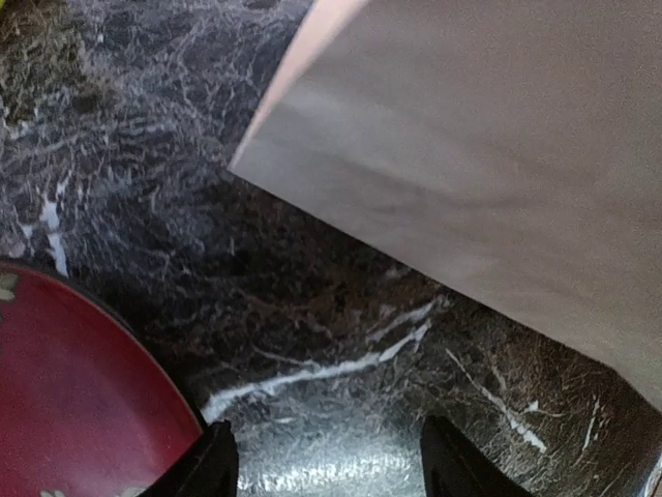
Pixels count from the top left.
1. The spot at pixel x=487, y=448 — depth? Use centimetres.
about 15.2 centimetres
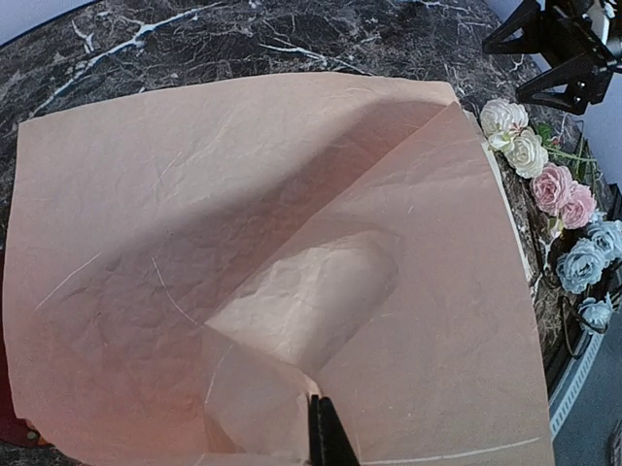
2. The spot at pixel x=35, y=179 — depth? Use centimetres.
about 22.8 centimetres
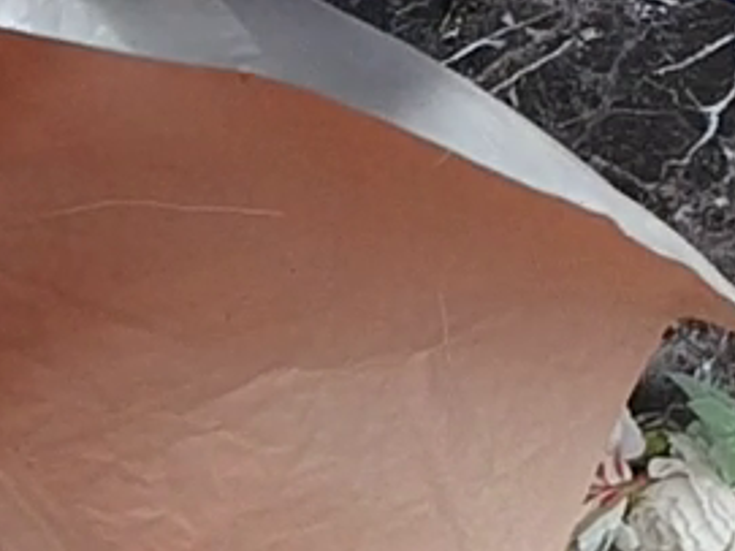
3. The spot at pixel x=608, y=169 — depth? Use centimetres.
about 51.5 centimetres
